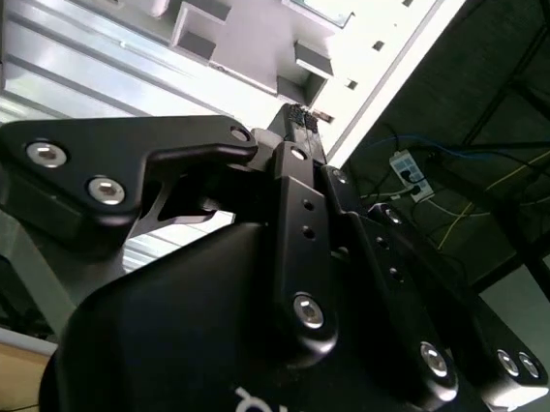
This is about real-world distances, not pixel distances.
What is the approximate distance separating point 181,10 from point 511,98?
1.24 metres

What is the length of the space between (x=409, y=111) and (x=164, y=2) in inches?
46.86

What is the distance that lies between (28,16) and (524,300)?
181.6cm

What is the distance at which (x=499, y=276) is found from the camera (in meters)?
1.67

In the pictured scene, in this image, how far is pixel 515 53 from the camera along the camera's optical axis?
1123mm

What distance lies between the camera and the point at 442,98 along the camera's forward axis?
121.6 cm

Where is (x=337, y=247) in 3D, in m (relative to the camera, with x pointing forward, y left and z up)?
(0.112, -0.018, -0.012)

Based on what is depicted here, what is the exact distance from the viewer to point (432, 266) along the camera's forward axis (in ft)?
0.38

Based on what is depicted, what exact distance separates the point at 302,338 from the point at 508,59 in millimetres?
1346

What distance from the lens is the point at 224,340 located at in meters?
0.07

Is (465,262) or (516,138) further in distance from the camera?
(465,262)

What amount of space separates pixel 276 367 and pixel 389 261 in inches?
1.81

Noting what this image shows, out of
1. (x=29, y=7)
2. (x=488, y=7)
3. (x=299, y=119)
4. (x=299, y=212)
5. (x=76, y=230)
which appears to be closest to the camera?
(x=76, y=230)

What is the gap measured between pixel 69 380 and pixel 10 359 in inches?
45.91

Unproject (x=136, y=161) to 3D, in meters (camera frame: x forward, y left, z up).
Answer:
(0.085, 0.031, 0.010)

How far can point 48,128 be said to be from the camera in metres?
0.08

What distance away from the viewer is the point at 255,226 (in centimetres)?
9.5

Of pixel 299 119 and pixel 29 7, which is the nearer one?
pixel 299 119

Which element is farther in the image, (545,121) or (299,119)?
(545,121)

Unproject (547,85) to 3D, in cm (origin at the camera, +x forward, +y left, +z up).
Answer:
(116.6, -82.2, 36.4)

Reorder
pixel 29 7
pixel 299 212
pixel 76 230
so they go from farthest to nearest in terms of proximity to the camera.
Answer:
pixel 29 7 > pixel 299 212 > pixel 76 230

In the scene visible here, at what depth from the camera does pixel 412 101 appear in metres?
1.23

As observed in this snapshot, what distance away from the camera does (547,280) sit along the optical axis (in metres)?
1.14
